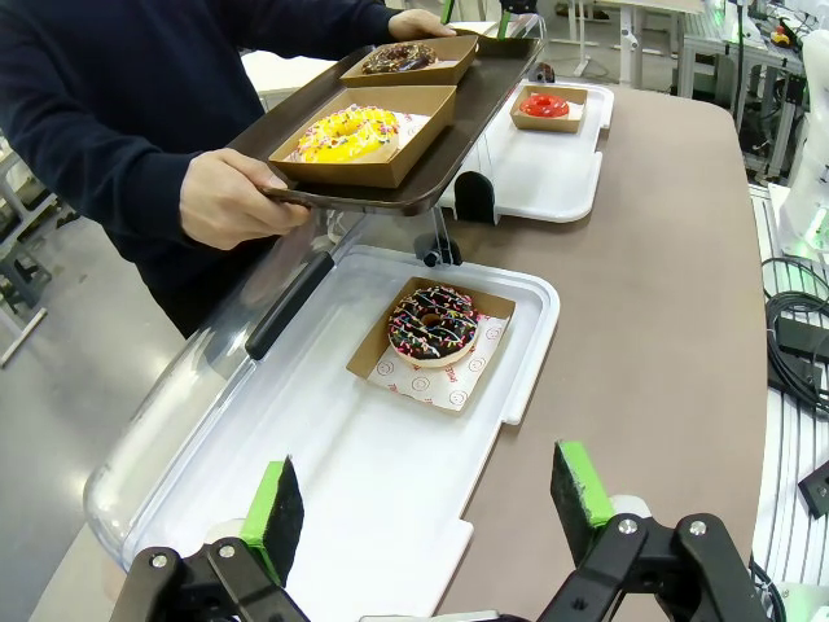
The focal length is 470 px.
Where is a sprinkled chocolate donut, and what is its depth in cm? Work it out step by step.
Pixel: (433, 324)
Opposite edges: (389, 325), (477, 325)
Apparent span = 477 - 389 = 88 px
Physical span ~ 9.1 cm
Depth = focal length * physical span / apparent span = 470 * 9.1 / 88 = 48.6 cm
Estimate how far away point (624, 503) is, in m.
0.100
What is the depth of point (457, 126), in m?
0.428
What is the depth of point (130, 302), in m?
2.139
